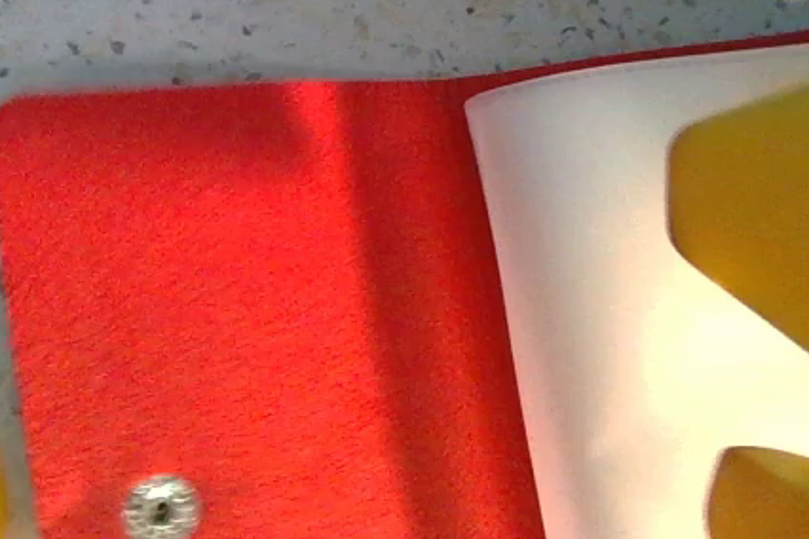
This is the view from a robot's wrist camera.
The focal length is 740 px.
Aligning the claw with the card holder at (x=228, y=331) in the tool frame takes 18 mm left and 8 mm up.
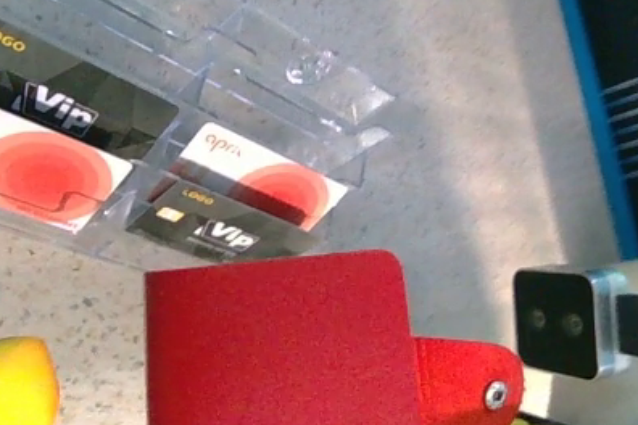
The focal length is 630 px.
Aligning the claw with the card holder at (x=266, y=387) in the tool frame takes 25 mm left and 54 mm down.
